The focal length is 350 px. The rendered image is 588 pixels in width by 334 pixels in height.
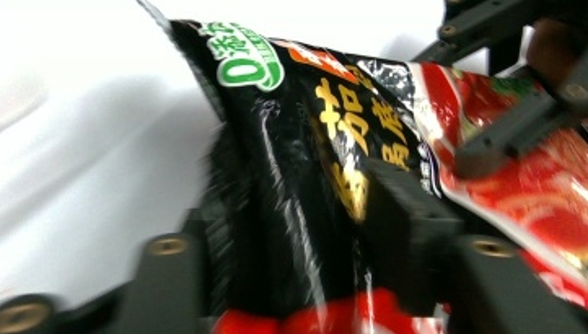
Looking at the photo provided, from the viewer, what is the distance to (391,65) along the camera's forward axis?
5.96 inches

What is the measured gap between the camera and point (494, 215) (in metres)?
0.123

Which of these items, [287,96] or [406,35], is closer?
[287,96]

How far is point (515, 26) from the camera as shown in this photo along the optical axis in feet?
0.577

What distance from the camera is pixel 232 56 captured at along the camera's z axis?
0.307 feet

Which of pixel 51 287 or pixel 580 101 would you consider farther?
pixel 580 101

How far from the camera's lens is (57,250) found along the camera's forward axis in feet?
0.319

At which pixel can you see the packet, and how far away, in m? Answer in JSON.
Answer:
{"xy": [313, 158], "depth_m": 0.091}

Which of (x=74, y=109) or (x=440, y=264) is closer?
(x=440, y=264)

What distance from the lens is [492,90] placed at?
0.166 metres

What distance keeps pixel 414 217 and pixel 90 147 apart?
0.350ft

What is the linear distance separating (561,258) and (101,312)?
5.16 inches

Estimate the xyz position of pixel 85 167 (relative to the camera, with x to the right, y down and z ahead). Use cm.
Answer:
(-7.0, 0.0, 11.4)

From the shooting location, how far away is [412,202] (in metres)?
0.078

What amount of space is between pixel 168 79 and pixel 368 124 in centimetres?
9.0

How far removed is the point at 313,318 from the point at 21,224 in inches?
3.42

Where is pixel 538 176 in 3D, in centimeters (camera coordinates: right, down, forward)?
(9.4, 0.4, 14.1)

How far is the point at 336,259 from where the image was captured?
0.084m
